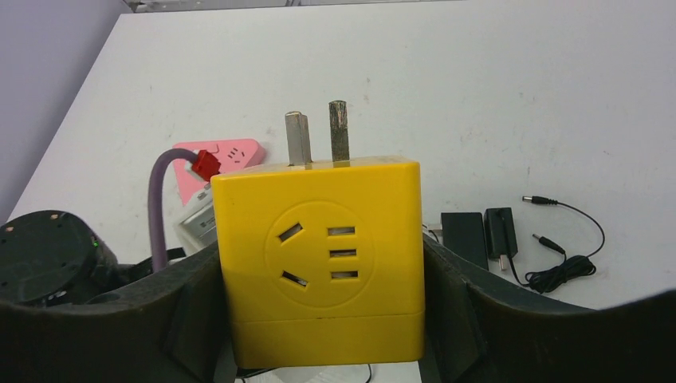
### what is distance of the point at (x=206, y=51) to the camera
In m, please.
Depth: 0.648 meters.

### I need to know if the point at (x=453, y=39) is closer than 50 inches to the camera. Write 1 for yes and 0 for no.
1

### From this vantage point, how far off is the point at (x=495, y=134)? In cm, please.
43.7 centimeters.

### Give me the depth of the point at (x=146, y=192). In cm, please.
Roughly 56.2 centimeters from the viewpoint.

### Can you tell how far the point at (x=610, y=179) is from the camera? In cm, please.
Roughly 38.2 centimeters.

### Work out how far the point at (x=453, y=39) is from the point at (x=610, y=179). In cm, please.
Approximately 27.7 centimeters.

